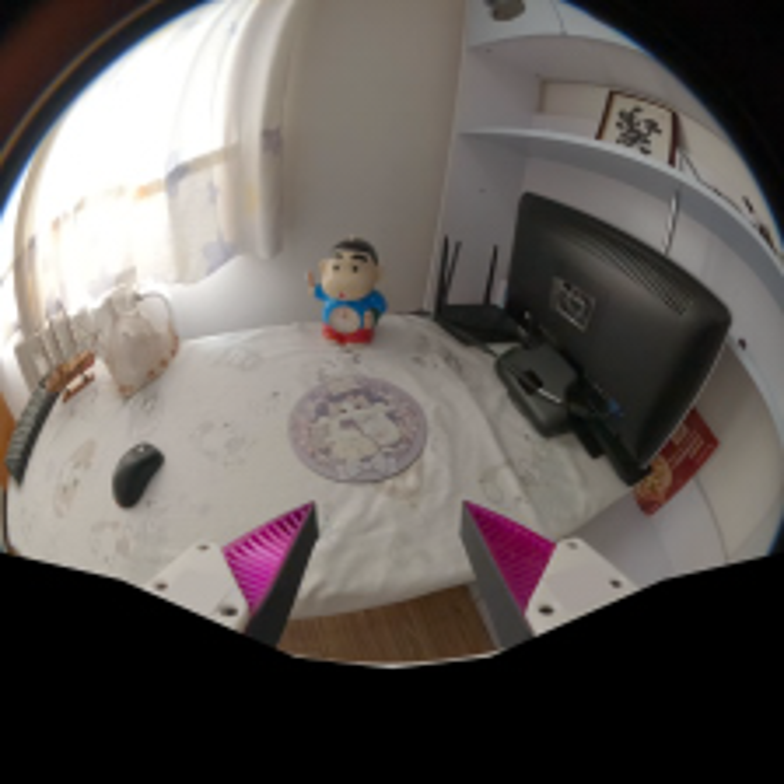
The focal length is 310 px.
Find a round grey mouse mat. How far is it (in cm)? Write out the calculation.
Location: (355, 428)
Edges: (288, 428), (425, 428)
Span in the image = 425 − 288 = 137 px
True span ≈ 22.4 cm
Distance from the camera = focal length × true span ÷ span in the image = 310 × 22.4 ÷ 137 = 50.7 cm
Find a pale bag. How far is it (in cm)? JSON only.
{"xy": [138, 341], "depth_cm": 44.2}
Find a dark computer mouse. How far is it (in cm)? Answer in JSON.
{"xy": [138, 470], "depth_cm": 32.8}
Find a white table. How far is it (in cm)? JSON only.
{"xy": [246, 439], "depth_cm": 44.4}
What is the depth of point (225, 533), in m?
0.33
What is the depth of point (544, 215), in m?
0.46
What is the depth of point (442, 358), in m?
0.66
